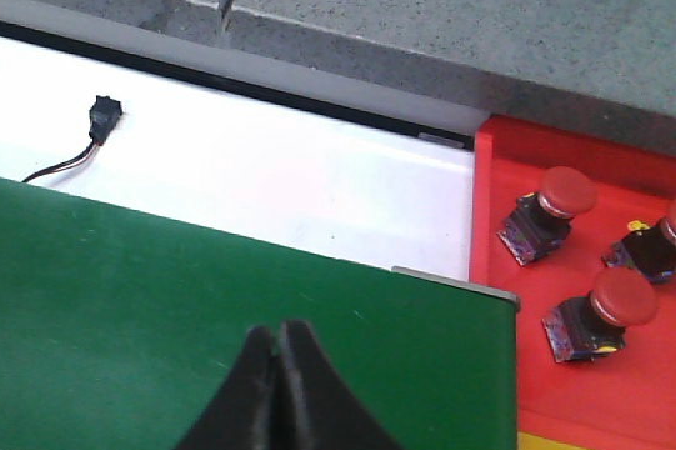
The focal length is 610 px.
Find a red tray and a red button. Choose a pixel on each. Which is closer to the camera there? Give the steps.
Red tray: at (610, 405), depth ≈ 40.5 cm
Red button: at (624, 299), depth ≈ 36.5 cm
Comparison: 36.5 < 40.5
Closer: red button
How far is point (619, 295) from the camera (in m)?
0.366
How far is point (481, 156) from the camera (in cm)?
47.9
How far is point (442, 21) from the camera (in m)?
0.467
